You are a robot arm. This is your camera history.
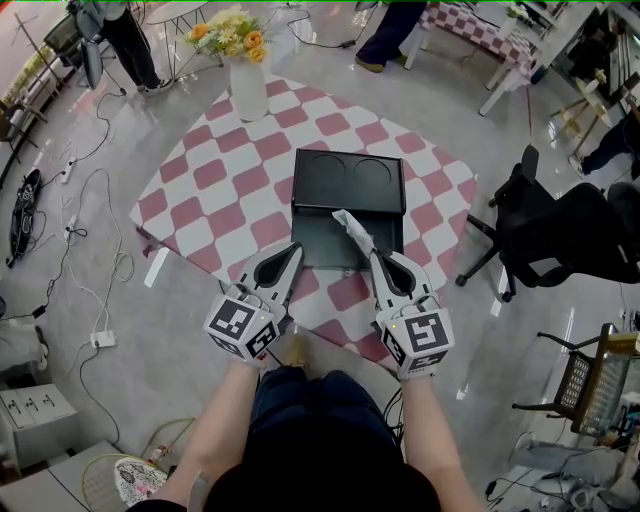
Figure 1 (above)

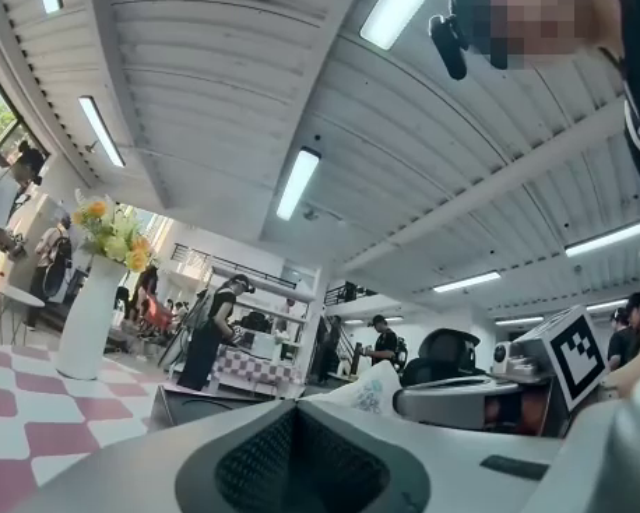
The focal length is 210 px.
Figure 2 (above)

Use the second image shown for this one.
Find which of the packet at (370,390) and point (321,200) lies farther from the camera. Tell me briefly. Looks like point (321,200).
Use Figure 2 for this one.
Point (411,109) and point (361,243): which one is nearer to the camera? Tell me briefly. Point (411,109), it seems.
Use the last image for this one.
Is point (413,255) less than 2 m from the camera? No.
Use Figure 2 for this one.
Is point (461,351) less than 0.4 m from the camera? No.
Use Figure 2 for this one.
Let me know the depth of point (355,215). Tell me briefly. 3.14 m, roughly.
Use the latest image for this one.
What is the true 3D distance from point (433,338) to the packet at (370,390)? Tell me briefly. Somewhere around 0.88 m.
